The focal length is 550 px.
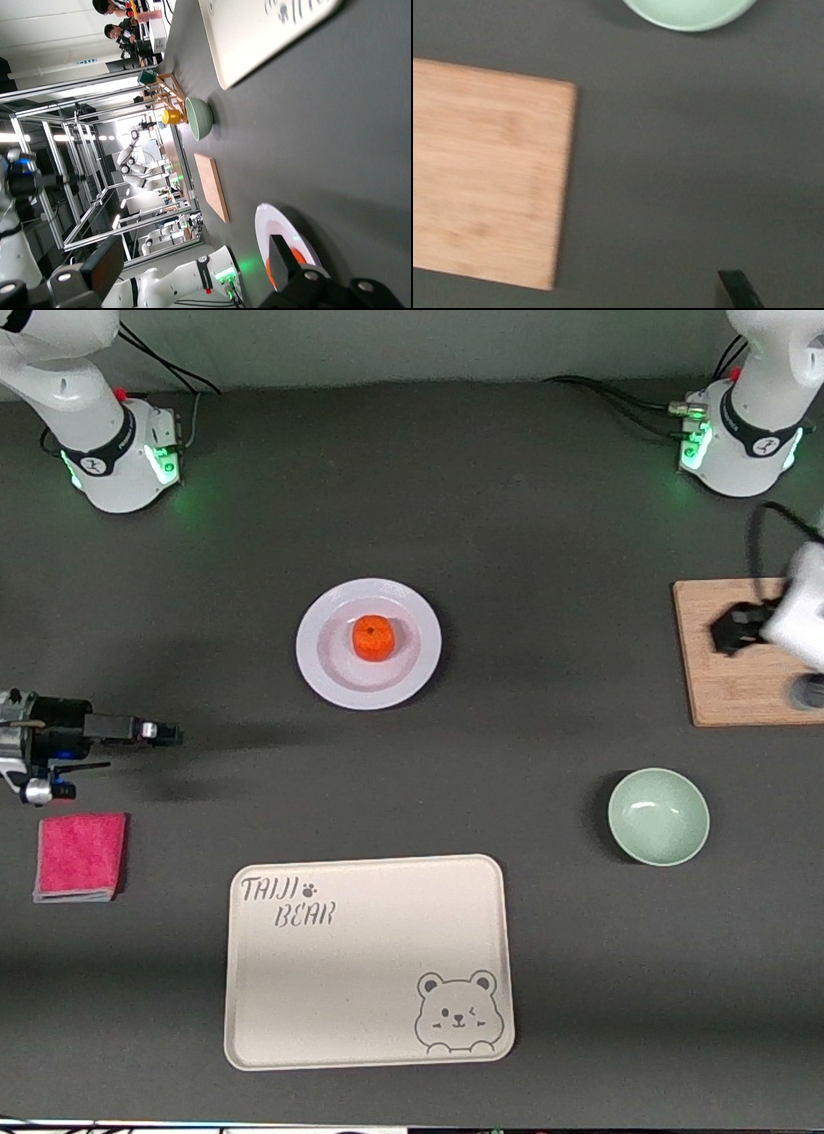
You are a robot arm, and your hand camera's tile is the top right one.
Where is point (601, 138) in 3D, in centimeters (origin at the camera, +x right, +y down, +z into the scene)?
(-1.8, -1.7, 56.8)

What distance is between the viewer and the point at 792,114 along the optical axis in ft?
1.792

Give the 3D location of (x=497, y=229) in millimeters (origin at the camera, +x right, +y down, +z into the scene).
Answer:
(-131, 80, 601)

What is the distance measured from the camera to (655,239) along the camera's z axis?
608mm

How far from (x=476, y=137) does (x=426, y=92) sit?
0.067 meters

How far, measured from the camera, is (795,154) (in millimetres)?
561

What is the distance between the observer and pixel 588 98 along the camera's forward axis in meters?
0.553

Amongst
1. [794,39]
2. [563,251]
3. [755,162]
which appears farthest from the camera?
[563,251]

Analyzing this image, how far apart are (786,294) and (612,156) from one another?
244 mm

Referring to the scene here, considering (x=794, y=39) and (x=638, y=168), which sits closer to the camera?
(x=794, y=39)

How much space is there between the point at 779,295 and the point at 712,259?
0.280ft

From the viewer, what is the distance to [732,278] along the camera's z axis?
14.8 cm

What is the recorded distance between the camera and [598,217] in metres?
0.602

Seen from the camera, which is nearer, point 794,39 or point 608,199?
point 794,39

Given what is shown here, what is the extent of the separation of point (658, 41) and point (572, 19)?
0.280 feet

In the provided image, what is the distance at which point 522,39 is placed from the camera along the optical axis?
534 millimetres

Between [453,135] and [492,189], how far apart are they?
0.070 m

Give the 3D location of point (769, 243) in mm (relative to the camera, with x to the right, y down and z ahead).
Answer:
(158, 93, 601)

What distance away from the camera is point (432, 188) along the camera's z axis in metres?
0.587

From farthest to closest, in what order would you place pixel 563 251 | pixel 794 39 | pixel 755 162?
1. pixel 563 251
2. pixel 755 162
3. pixel 794 39

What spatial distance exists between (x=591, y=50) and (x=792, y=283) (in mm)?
331

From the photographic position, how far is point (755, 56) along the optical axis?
52.7cm

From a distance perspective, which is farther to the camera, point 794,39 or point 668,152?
point 668,152
